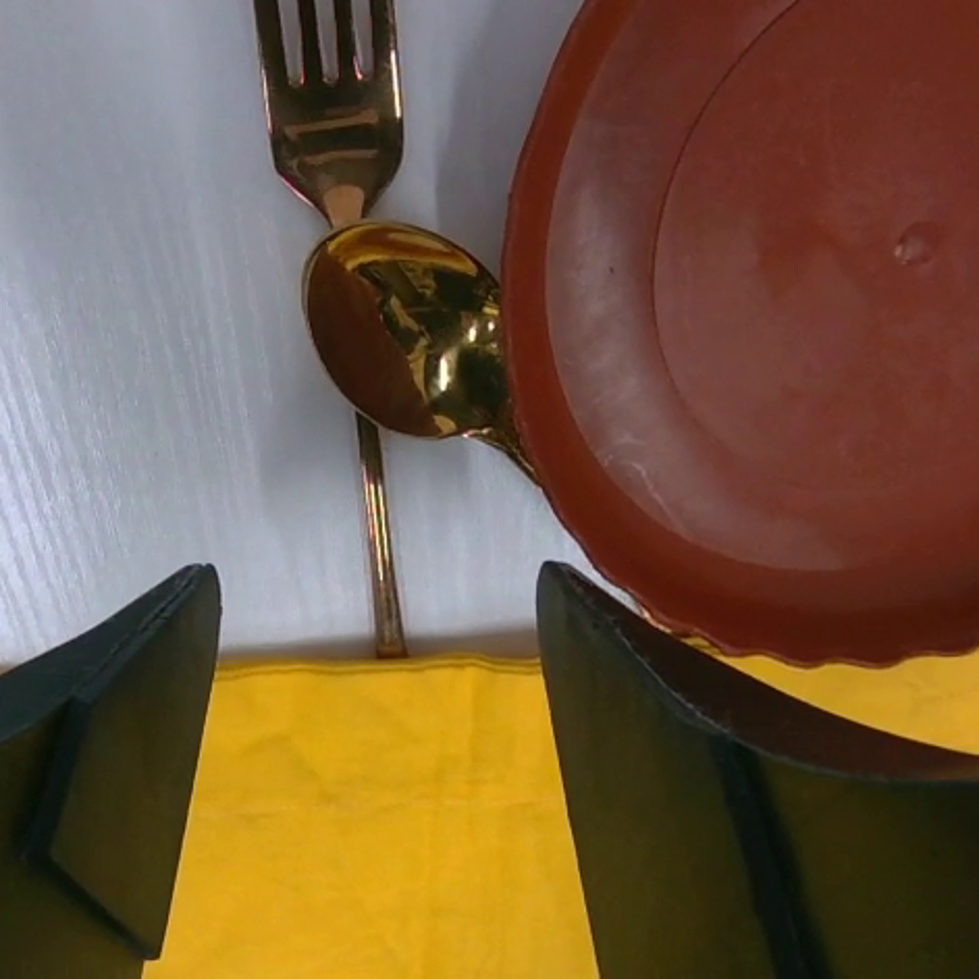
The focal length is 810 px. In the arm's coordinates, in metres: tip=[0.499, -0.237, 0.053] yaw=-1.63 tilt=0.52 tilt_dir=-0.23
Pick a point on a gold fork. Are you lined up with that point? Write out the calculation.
Gold fork: at (329, 107)
Spot straight below the gripper: (363, 525)
Offset right in the image ≈ -0.006 m
Offset up in the image ≈ 0.082 m
Image right, in the arm's axes = (cos(yaw), sin(yaw)) = (cos(-1.63), sin(-1.63)) = (-0.059, -0.998)
Image up, in the arm's axes = (-sin(yaw), cos(yaw)) = (0.998, -0.059)
Move = offset right × image right + offset up × image up = -0.006 × (-0.059, -0.998) + 0.082 × (0.998, -0.059) = (0.082, 0.001) m
Target = tip + move = (0.499, -0.237) + (0.082, 0.001) = (0.581, -0.236) m
Distance to move = √(0.082² + 0.001²) = 0.082 m
Lined up (within 0.02 m)? 0.082 ≥ 0.02, so no
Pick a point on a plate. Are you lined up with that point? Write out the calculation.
Plate: at (776, 294)
Spot straight below the gripper: (363, 525)
Offset right in the image ≈ 0.081 m
Offset up in the image ≈ 0.049 m
Image right, in the arm's axes = (cos(yaw), sin(yaw)) = (cos(-1.63), sin(-1.63)) = (-0.059, -0.998)
Image up, in the arm's axes = (-sin(yaw), cos(yaw)) = (0.998, -0.059)
Move = offset right × image right + offset up × image up = 0.081 × (-0.059, -0.998) + 0.049 × (0.998, -0.059) = (0.044, -0.084) m
Target = tip + move = (0.499, -0.237) + (0.044, -0.084) = (0.543, -0.321) m
Distance to move = √(0.044² + (-0.084)²) = 0.095 m
Lined up (within 0.02 m)? 0.095 ≥ 0.02, so no
